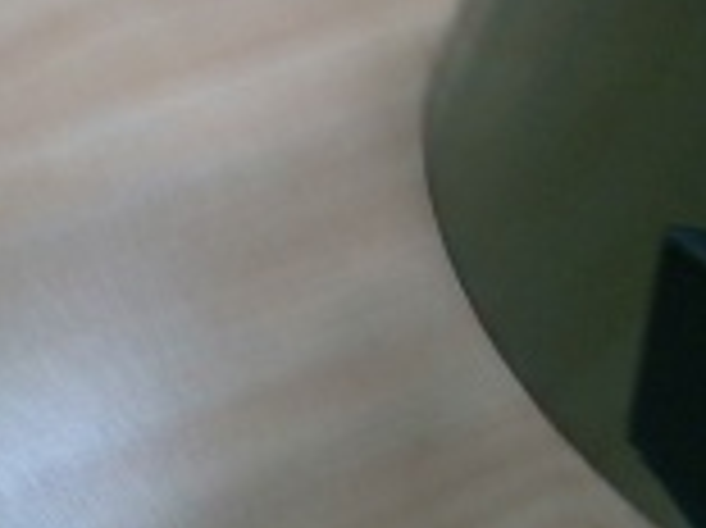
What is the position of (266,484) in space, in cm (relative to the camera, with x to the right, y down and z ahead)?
(-1.2, 2.9, 13.0)

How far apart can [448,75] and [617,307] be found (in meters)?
0.053

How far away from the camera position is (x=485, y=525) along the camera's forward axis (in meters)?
0.139

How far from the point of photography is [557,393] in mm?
153

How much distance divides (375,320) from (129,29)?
6.4cm

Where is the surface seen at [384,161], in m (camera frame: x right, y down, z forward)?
(0.005, -0.017, 0.169)

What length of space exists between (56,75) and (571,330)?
8.8 cm

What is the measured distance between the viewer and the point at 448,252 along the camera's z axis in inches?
6.50

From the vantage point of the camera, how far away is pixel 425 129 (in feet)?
0.573

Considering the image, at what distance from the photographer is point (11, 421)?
0.121 meters

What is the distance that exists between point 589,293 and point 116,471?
69 millimetres

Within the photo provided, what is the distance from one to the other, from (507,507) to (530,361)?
0.078ft

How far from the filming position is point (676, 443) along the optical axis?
0.103 meters

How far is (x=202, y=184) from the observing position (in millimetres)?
152

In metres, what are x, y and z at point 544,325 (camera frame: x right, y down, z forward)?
(0.028, 0.009, 0.151)

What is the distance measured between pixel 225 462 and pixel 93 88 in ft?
0.211

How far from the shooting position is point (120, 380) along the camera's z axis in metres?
0.130

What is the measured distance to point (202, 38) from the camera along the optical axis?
0.169 metres
